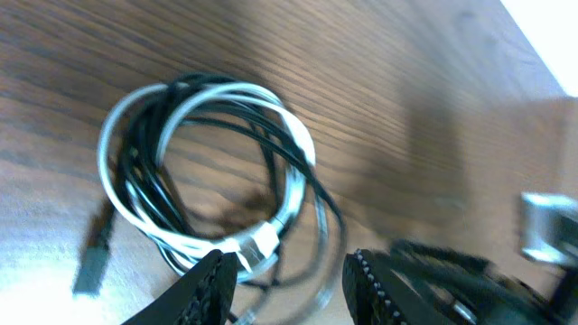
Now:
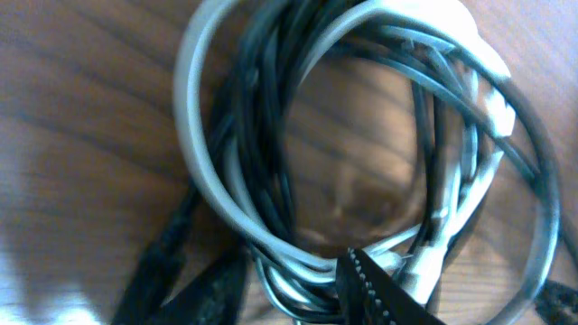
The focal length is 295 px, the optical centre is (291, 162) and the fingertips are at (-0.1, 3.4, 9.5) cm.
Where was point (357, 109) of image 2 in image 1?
[230, 142]
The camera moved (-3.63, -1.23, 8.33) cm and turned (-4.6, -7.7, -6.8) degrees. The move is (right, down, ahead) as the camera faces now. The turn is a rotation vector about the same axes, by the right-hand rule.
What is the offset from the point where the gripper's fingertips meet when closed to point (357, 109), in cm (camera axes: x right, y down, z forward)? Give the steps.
Same point in image 1: (230, 142)
Lens distortion: small
Corrected for the turn = (230, 142) rotated by (4.6, 7.7, 6.8) degrees = (274, 114)
Shift in x = 274 - 357 = -83 px
Pixels from centre = 274 - 291 = -17 px
Depth = (focal length * move right - pixels from centre * move ahead) / shift = (295 * (-3.63) - (-17) * 8.33) / (-83) = (-1070.85 - (-141.61)) / (-83) = -929.24 / (-83) = 11.2 cm
Right of the camera = (x - centre x) * depth / focal length = (357 - 291) * 11.2 / 295 = 2.5 cm
Down from the camera = (y - centre y) * depth / focal length = (109 - 162) * 11.2 / 295 = -2.0 cm
From the fingertips = (right, down, depth) - fingertips = (2.5, -2.0, 11.2) - (-0.1, 3.4, 9.5) = (2.6, -5.4, 1.7) cm
Would the fingertips close on that exact spot? no
